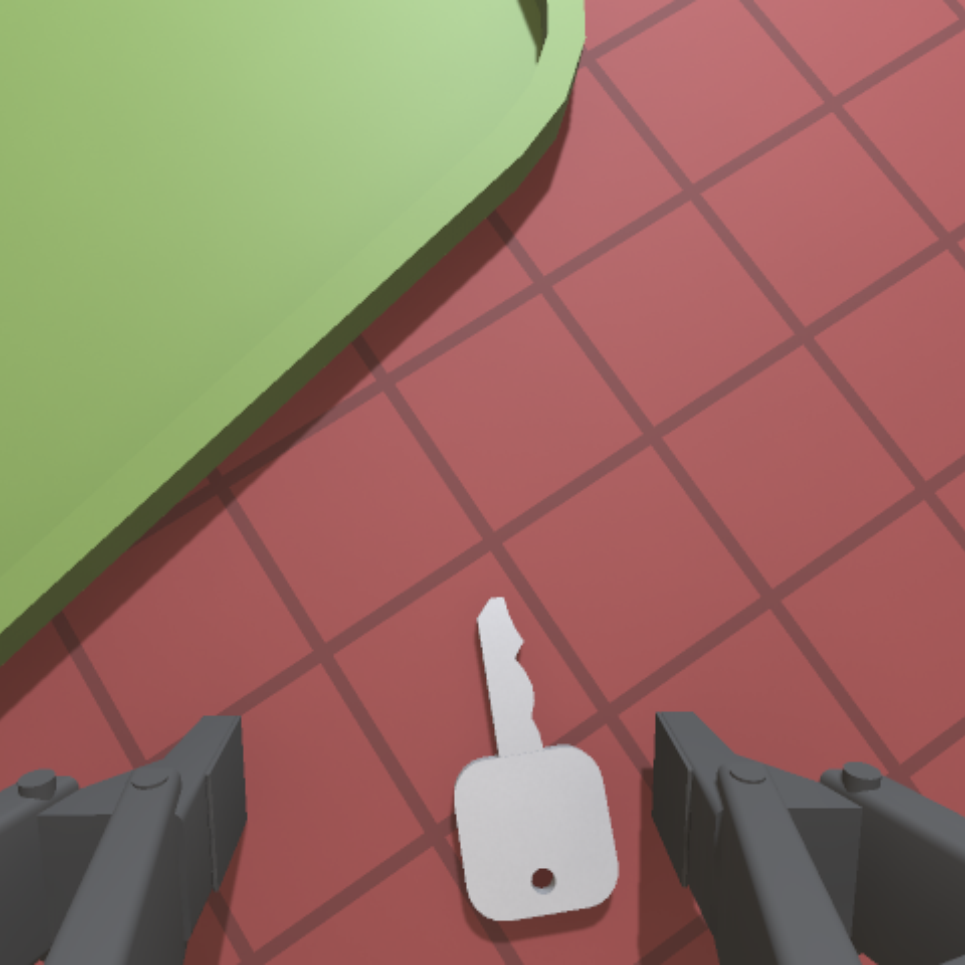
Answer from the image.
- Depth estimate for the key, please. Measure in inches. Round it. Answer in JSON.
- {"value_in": 5}
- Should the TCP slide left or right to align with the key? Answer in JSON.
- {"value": "right"}
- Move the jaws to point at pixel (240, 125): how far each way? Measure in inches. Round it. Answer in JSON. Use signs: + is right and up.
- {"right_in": -2, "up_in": 4}
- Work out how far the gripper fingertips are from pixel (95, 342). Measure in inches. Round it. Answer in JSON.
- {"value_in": 4}
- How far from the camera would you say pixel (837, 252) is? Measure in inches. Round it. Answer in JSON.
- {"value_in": 6}
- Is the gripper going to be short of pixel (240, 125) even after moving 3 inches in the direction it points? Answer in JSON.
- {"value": false}
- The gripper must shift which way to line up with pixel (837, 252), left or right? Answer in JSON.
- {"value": "right"}
